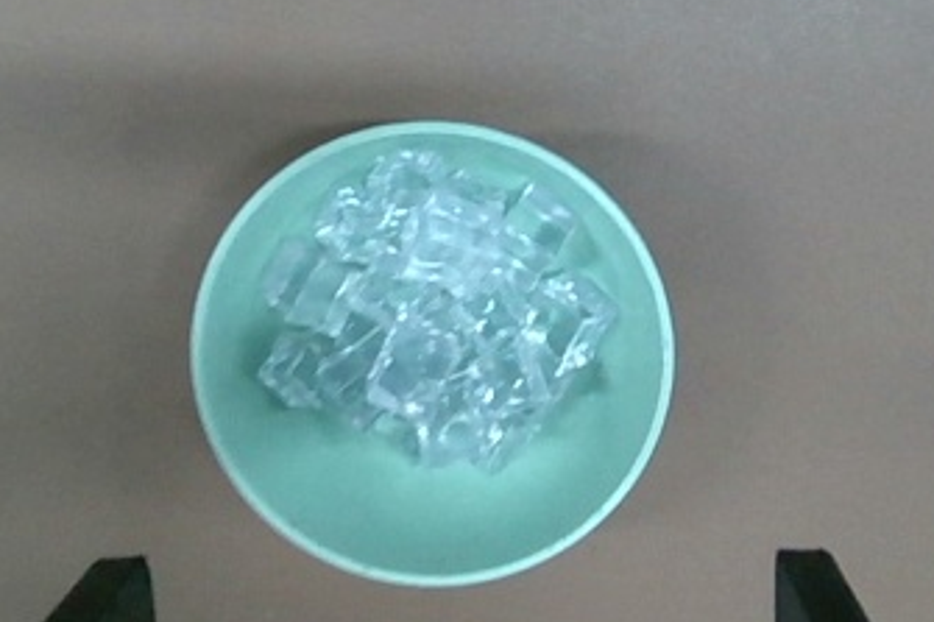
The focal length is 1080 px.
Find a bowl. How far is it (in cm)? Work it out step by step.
Location: (341, 492)
Endpoints: (193, 355), (673, 355)
Apparent size = 673 - 193 = 480 px
Real size ≈ 14.2 cm
Depth = focal length · real size / apparent size = 1080 · 14.2 / 480 = 31.9 cm
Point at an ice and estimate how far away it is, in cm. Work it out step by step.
Location: (439, 330)
Endpoints: (290, 240), (586, 370)
Apparent size = √((586 - 290)² + (370 - 240)²) = 323 px
Real size ≈ 9.9 cm
Depth = focal length · real size / apparent size = 1080 · 9.9 / 323 = 33.1 cm
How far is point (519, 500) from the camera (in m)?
0.335
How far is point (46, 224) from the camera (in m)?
0.347
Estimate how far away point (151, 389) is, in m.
0.356
